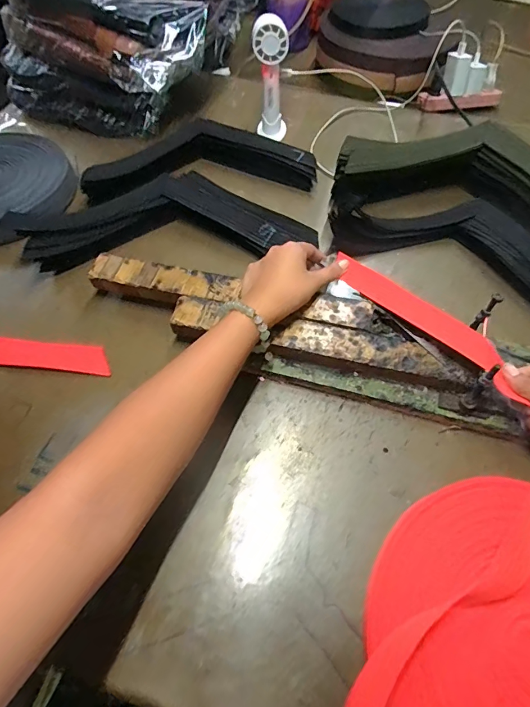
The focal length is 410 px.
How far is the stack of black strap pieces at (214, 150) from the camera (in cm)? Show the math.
Opposite edges: (82, 174), (315, 160)
Actual size ~ 34.0 cm
Size in the image = sqrt((315 - 82)**2 + (174 - 160)**2) = 233 px
Depth = focal length * actual size / size in the image = 410 * 34.0 / 233 = 59.8 cm
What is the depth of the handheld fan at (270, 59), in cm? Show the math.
Opposite edges: (270, 13), (270, 139)
Actual size ~ 19.4 cm
Size in the image = 139 - 13 = 126 px
Depth = focal length * actual size / size in the image = 410 * 19.4 / 126 = 63.1 cm
